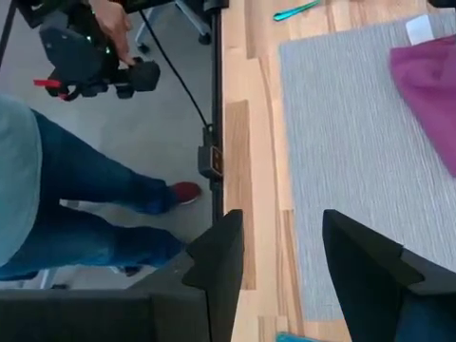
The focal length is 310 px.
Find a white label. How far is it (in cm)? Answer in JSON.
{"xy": [418, 25], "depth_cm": 54.1}
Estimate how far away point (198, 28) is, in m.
1.795
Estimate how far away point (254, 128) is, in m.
0.562
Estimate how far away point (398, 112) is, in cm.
50.2
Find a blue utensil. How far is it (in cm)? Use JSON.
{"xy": [281, 15], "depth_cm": 62.5}
